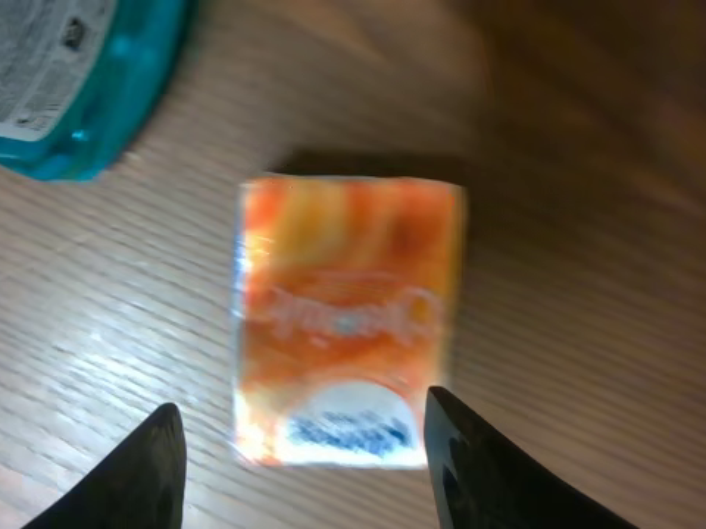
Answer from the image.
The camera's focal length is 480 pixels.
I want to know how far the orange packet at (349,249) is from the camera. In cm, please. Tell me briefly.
Measured from the camera, the orange packet at (349,249) is 11.1 cm away.
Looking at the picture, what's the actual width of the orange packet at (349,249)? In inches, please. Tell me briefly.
To grasp the orange packet at (349,249), the gripper must open about 2.0 in.
